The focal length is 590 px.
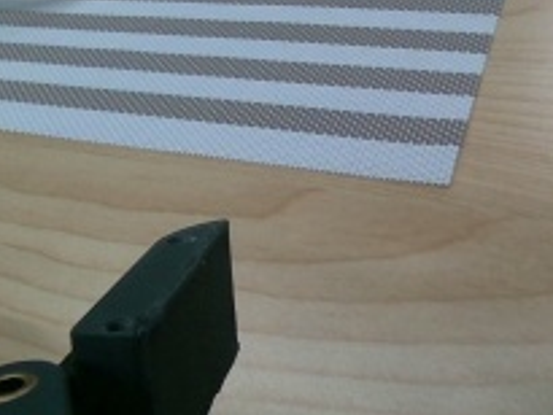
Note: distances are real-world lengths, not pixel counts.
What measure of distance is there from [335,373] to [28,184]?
0.413 feet

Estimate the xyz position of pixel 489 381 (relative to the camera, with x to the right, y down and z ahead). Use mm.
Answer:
(46, 37, 119)

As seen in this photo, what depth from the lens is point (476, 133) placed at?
0.165m

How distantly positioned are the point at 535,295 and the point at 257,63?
0.429 ft

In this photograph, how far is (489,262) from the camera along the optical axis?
0.137 m

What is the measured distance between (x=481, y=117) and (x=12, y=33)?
0.687 feet

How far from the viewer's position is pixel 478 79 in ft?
0.591

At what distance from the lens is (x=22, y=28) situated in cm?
27.7

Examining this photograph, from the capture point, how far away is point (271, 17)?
0.766 ft

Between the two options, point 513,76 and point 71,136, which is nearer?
point 513,76

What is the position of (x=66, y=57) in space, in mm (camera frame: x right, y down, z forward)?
(-81, -59, 251)

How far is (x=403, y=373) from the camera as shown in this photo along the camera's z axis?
0.126 meters

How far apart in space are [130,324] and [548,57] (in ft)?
0.532

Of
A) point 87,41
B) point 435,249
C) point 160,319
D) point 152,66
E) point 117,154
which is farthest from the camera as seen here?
point 87,41

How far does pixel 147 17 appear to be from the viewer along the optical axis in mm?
257

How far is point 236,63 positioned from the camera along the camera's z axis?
0.219 metres

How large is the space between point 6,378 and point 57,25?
23.1 centimetres

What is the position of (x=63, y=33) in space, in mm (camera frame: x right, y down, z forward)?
(-87, -73, 265)

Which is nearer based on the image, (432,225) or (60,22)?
(432,225)

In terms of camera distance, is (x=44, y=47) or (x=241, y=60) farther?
(x=44, y=47)

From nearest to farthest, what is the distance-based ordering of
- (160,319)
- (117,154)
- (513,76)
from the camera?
(160,319), (513,76), (117,154)

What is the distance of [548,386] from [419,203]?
2.32 inches

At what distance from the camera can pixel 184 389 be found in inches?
3.04
